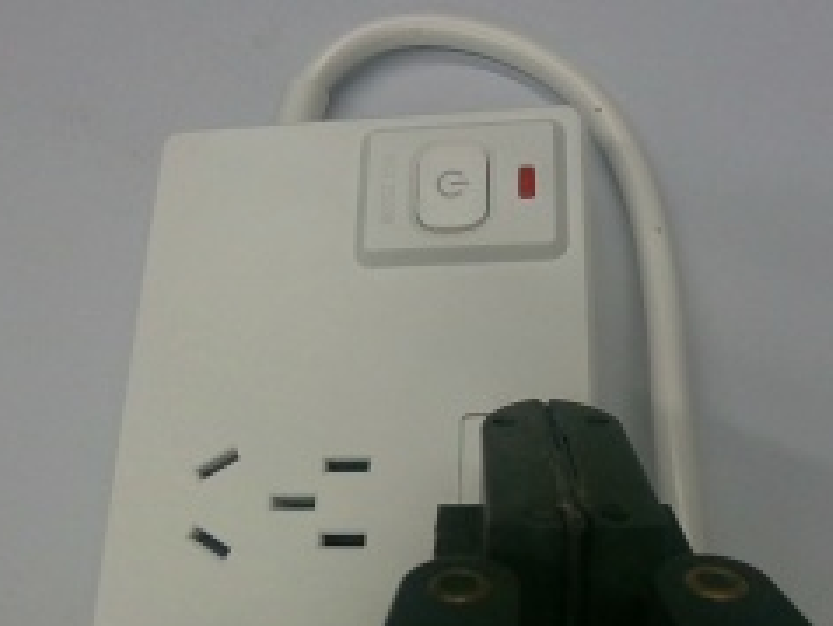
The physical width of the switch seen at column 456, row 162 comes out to 1.3 cm.
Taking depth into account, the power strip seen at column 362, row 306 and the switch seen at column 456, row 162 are 3.2 cm apart.
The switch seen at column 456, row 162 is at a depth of 13.9 cm.
